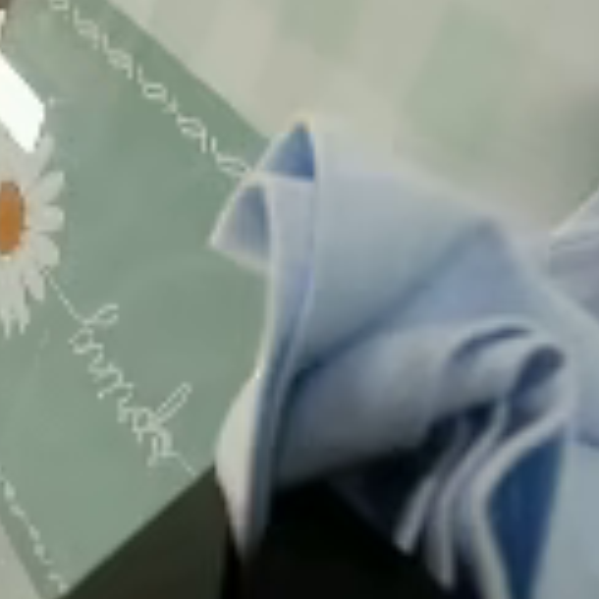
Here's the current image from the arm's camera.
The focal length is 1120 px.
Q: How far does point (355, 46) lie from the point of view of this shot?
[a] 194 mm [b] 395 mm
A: b
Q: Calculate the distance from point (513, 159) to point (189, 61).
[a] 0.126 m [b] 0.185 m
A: b
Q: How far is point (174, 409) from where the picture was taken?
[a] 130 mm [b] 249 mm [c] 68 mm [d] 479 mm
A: d
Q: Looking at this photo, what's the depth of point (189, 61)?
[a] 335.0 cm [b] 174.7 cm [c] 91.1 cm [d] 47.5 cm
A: d
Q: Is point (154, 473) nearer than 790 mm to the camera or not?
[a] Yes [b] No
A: a
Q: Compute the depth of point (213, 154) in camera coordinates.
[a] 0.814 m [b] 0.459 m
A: b
